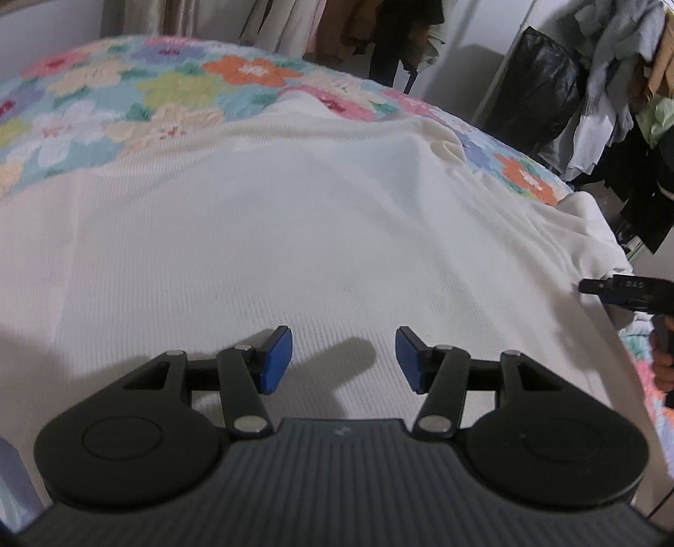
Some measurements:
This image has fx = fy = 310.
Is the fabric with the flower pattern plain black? No, it is multicolored.
Given the cream ribbed knit garment at x=295, y=236 and the floral quilt at x=139, y=88, return the one closer to the camera. cream ribbed knit garment
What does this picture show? It shows a cream knit garment laid out on a floral-patterned bed cover, seen from behind a black gripper with blue fingertips.
From this vantage point, how far off is the surface at x=426, y=65? Answer in cm. Leave out the unit. 85.2
In the actual world, the surface at x=112, y=366 is how far from the point at x=535, y=93? Answer in cm. Leave out the unit. 120.9
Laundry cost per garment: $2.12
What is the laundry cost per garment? $2.12 per garment
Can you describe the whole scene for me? A cream knit garment is spread out over a colorful floral bedspread, with the black gripper in the foreground showing blue-tipped fingers. Clothes in grey, brown, black and white hang or are piled in the background. At the right edge, a hand holds a dark device that reaches toward the cream fabric.
What is the distance between the camera and the surface at x=165, y=252? Answer in cm. Leave out the unit. 17.3
